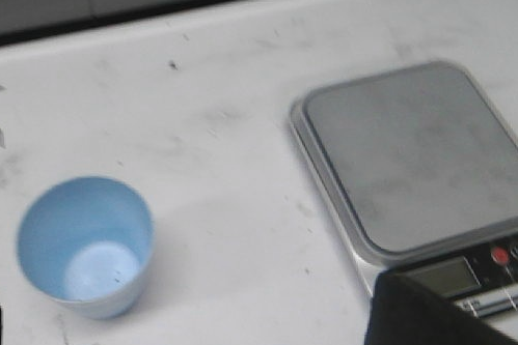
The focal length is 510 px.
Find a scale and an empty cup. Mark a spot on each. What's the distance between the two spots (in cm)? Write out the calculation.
Scale: pixel (418, 161), depth ~ 35.9 cm
Empty cup: pixel (87, 246), depth ~ 35.7 cm
Gap in the image plane ~ 23.9 cm
Depth gap = 35.9 - 35.7 = 0.2 cm
Straight-line distance = sqrt(gap in the image plane**2 + depth gap**2) = sqrt(23.9**2 + 0.2**2) = 23.9 cm
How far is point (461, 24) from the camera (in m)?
0.475
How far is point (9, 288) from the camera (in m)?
0.348
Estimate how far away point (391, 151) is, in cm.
36.1
